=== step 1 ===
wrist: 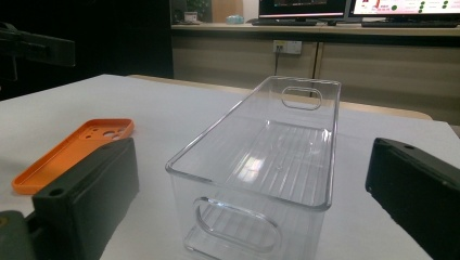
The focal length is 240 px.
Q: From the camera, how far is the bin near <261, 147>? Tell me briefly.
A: Looks like 12.2 in.
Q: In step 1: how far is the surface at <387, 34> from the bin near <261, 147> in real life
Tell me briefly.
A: Approximately 37.5 in.
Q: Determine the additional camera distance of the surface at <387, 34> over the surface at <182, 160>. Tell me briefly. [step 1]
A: Roughly 30.4 in.
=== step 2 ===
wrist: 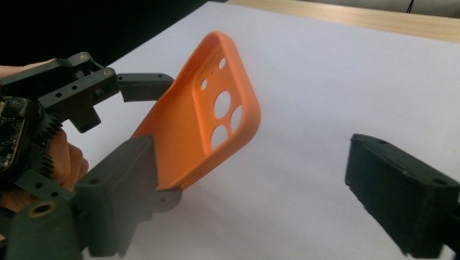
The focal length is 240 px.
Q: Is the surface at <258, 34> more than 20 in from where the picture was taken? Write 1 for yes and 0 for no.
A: 0
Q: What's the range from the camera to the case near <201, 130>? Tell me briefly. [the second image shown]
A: About 5.8 in from the camera.
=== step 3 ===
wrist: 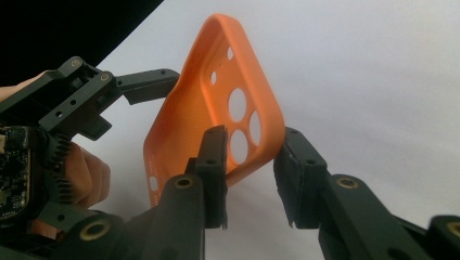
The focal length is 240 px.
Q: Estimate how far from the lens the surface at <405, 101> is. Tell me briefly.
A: Looks like 7.9 in.
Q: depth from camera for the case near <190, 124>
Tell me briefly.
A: I'd estimate 6.1 in.
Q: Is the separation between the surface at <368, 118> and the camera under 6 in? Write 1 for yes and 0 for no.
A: 0
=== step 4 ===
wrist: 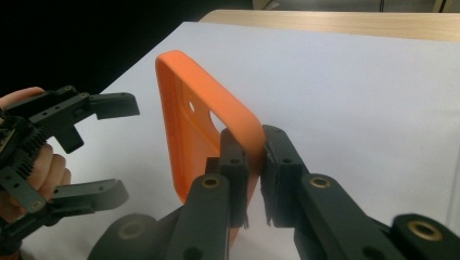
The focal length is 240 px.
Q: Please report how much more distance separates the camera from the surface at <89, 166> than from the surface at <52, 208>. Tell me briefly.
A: 8.2 in behind.
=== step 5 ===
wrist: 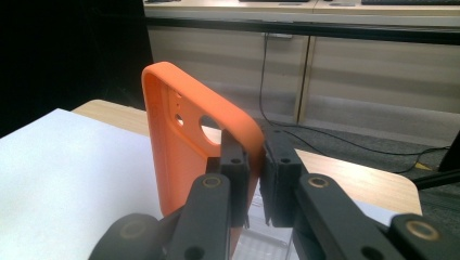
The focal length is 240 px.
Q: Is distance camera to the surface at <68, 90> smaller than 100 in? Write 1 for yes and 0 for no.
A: 1
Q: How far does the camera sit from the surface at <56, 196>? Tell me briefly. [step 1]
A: 2.0 in.
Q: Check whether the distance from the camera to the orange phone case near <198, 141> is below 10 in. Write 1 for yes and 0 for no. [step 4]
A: 1
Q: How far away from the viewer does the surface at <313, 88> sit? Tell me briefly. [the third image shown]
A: Roughly 9.6 in.
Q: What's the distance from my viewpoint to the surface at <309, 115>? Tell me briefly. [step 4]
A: Around 11.2 in.
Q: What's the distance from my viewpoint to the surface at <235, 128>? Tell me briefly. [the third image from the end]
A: It's about 4.7 in away.
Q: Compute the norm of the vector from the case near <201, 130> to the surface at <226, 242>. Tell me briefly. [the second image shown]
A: Roughly 4.5 in in a straight line.
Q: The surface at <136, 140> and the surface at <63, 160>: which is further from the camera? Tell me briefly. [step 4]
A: the surface at <136, 140>
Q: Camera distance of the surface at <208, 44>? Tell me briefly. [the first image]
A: Roughly 65.4 in from the viewpoint.
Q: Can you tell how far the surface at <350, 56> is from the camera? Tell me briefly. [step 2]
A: That's 12.7 in.
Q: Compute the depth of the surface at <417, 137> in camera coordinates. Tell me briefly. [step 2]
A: It's roughly 8.9 in from the lens.
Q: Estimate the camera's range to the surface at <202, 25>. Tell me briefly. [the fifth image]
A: Roughly 41.6 in from the viewpoint.
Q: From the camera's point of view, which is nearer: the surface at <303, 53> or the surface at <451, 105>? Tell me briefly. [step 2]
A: That's the surface at <451, 105>.
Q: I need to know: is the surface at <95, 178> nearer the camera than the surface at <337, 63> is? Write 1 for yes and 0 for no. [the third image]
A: 1
